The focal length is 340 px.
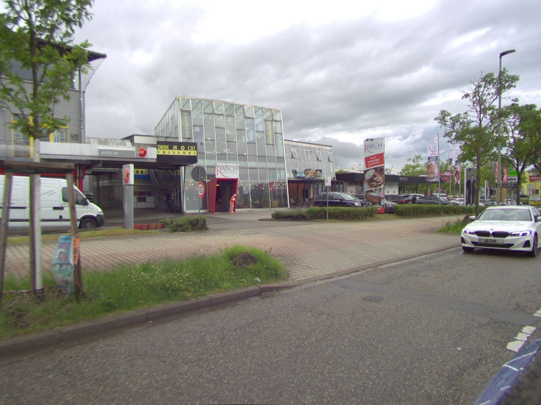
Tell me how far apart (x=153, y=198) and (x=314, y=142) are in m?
21.9

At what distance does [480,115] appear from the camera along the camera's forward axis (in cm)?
1764

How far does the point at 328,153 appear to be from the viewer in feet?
154

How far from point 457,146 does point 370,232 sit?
82.0 ft

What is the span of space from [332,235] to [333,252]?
351 centimetres

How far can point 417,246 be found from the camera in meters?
11.5

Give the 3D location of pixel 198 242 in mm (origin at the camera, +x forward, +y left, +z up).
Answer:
(9839, 2128, -1136)

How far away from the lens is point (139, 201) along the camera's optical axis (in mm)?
37167

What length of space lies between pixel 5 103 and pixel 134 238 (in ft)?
21.2

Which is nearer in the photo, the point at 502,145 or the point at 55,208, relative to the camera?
the point at 55,208

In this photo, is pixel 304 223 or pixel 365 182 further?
pixel 365 182

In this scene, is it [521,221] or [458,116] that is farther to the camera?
[458,116]

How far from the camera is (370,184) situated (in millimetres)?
26224

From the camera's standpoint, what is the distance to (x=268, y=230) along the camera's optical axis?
1376 cm

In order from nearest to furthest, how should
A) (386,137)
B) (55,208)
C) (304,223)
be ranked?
(55,208)
(304,223)
(386,137)

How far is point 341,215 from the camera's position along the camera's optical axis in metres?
20.2

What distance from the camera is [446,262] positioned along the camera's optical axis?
8969 mm

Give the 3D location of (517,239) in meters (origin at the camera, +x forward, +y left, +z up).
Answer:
(10.11, -6.96, -1.01)

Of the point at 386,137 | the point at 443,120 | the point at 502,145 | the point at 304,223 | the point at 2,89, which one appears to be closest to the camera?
the point at 2,89

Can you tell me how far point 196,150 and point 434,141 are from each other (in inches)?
826

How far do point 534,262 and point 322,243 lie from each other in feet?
17.3

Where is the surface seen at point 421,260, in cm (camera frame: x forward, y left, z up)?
(927, -399, -147)

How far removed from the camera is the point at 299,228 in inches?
573
